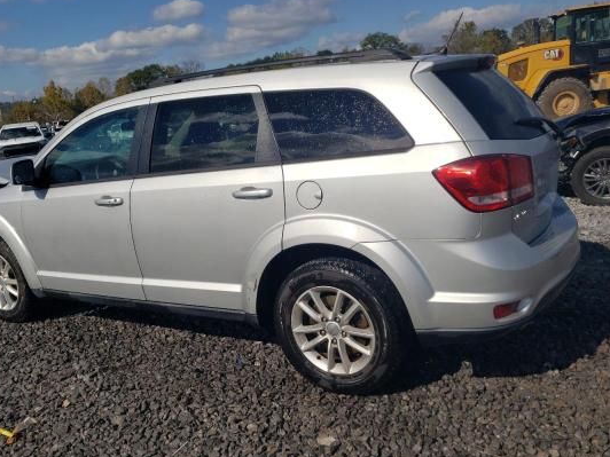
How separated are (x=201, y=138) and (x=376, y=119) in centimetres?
117

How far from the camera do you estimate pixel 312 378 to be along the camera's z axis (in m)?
3.36

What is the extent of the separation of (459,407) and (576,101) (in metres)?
14.0

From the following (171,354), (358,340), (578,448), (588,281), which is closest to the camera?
(578,448)

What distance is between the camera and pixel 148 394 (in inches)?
137

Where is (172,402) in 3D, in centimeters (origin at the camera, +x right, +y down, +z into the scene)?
(-78, 103, 337)

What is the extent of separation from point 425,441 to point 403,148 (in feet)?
4.77

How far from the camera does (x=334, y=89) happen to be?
3.18 metres

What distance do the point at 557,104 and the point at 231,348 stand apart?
45.5 ft

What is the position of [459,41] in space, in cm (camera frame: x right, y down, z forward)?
(896, -1088, 3387)

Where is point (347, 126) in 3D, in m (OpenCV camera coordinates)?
(0.23, -0.55, 3.12)

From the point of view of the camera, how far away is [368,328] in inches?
125

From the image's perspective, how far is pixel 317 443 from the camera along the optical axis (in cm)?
290

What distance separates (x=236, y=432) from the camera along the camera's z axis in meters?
3.05

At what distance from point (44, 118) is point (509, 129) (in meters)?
84.2

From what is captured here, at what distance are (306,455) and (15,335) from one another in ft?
9.58

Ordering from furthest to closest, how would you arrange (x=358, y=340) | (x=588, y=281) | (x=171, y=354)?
(x=588, y=281) → (x=171, y=354) → (x=358, y=340)

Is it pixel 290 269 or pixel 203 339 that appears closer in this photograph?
pixel 290 269

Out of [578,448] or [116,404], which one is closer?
[578,448]

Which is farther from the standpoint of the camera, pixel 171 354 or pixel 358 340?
pixel 171 354

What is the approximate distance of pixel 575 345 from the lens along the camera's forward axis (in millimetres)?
3667

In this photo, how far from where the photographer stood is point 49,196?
4150 mm

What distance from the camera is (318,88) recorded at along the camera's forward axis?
3.22 metres
